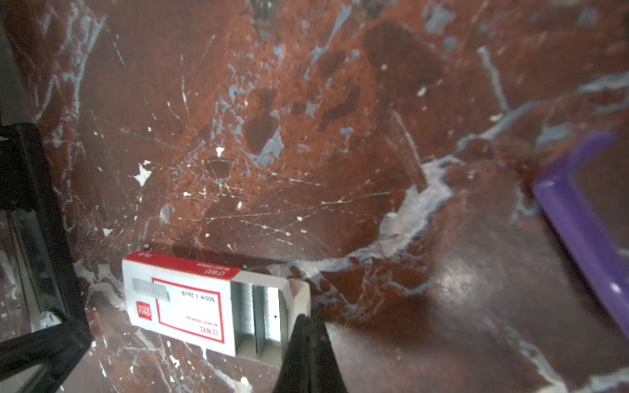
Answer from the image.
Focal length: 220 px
* **the inner tray at (x=262, y=316) z-depth:** 0.106 meters.
* **camera depth of the spot at (x=447, y=123):** 0.074 meters.
* **line length the inner tray at (x=262, y=316) to the spot at (x=269, y=261):** 0.025 meters.
* **the spot at (x=269, y=261) distance to camera:** 0.105 meters.
* **the spot at (x=404, y=18) z-depth:** 0.072 meters.
* **range delta the spot at (x=257, y=377) minus the spot at (x=310, y=210):** 0.027 meters.
